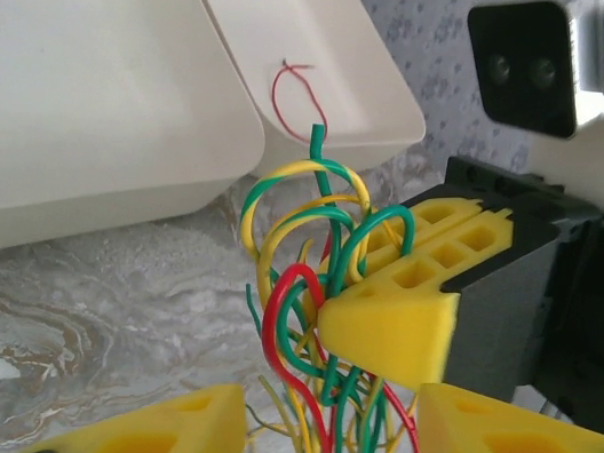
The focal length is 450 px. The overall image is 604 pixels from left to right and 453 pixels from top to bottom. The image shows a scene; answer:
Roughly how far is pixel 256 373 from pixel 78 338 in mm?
126

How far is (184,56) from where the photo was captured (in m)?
0.391

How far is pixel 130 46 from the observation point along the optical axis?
1.324ft

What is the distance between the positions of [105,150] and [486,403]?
1.094 feet

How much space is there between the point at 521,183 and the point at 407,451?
1.046 ft

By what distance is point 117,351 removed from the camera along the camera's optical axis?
0.942 feet

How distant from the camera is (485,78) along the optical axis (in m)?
0.146

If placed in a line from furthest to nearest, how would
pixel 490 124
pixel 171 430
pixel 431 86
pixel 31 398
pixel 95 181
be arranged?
pixel 431 86, pixel 490 124, pixel 95 181, pixel 31 398, pixel 171 430

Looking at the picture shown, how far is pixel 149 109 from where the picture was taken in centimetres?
38.5

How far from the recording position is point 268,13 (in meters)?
0.563

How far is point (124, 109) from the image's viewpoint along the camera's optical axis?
0.370 m

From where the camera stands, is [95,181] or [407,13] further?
[407,13]

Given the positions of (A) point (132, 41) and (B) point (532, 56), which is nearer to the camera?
(B) point (532, 56)

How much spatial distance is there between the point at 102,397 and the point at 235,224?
0.559 ft

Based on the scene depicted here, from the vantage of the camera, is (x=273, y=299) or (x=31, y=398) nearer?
(x=273, y=299)

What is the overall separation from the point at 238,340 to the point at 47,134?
0.655 ft

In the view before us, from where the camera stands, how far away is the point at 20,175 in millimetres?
298

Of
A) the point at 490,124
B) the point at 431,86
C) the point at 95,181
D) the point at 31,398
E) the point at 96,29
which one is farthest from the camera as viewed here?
the point at 431,86

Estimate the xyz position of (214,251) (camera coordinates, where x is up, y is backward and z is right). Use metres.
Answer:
(-0.020, -0.365, -0.070)

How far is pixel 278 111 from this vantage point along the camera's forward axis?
0.485 m

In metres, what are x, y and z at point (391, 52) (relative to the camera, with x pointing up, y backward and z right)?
(0.292, -0.753, 0.151)

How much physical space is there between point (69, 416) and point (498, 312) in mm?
245

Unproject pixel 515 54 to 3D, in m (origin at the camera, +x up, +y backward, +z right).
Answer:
(0.052, -0.132, 0.064)
